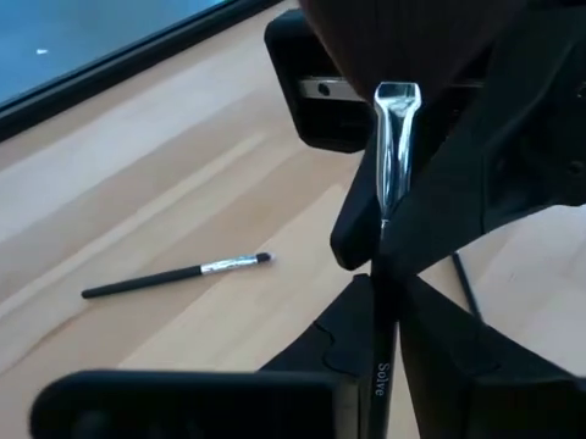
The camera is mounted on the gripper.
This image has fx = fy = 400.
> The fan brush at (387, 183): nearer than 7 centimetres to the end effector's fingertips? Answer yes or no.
yes
